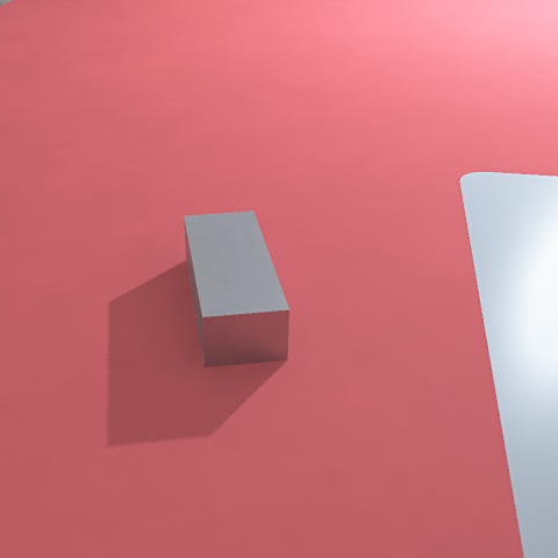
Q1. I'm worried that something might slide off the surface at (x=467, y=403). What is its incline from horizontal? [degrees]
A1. 0°.

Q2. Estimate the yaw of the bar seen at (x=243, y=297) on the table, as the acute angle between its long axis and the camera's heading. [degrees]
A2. 12°.

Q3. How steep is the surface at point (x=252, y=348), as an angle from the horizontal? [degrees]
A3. 90°.

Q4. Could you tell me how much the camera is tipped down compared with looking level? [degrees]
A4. 31°.

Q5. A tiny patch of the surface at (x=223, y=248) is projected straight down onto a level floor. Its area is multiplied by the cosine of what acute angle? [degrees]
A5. 0°.

